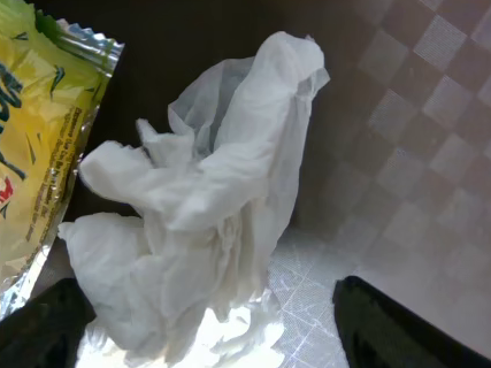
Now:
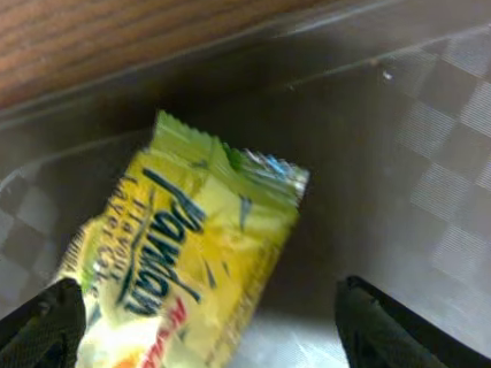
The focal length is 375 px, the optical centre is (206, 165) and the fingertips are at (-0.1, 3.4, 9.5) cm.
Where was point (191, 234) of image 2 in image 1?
[13, 110]
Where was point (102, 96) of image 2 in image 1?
out of view
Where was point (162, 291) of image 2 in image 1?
out of view
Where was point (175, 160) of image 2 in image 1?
out of view
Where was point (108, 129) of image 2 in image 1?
out of view
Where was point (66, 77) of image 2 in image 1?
out of view
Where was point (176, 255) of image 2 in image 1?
[0, 132]
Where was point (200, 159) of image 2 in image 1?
[20, 30]
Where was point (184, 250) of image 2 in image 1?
[7, 127]
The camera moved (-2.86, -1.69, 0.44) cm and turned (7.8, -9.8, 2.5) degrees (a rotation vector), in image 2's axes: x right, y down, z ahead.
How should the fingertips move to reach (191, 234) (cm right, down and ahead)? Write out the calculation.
In image 1: (13, 110)
Lens distortion: small
Without the rotation = (13, 110) rotated by (-7.8, 9.8, -2.5) degrees = (89, 170)
Shift in x = 89 - 191 = -102 px
Pixels from centre = 89 - 206 = -117 px
Depth = (focal length × move right - pixels from centre × move ahead) / shift = (375 × (-2.86) - (-117) × 0.44) / (-102) = (-1072.5 - (-51.48)) / (-102) = -1021.02 / (-102) = 10.0 cm
Right of the camera = (x - centre x) × depth / focal length = (191 - 206) × 10.0 / 375 = -0.4 cm
Down from the camera = (y - centre y) × depth / focal length = (234 - 165) × 10.0 / 375 = 1.8 cm
Offset = (right, down, depth) - fingertips = (-0.4, 1.8, 10.0) - (-0.1, 3.4, 9.5) = (-0.3, -1.6, 0.5) cm
Is that point where the fingertips would close? maybe
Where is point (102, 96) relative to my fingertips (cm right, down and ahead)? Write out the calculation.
In image 1: out of view, so can't triangulate
Depth by eye ≈ 10.6 cm
Right of the camera = (x - centre x) × depth / focal length = (102 - 206) × 10.6 / 375 = -2.9 cm
Down from the camera = (y - centre y) × depth / focal length = (96 - 165) × 10.6 / 375 = -2.0 cm
Offset = (right, down, depth) - fingertips = (-2.9, -2.0, 10.6) - (-0.1, 3.4, 9.5) = (-2.8, -5.4, 1.1) cm
Is that point where the fingertips would close? no
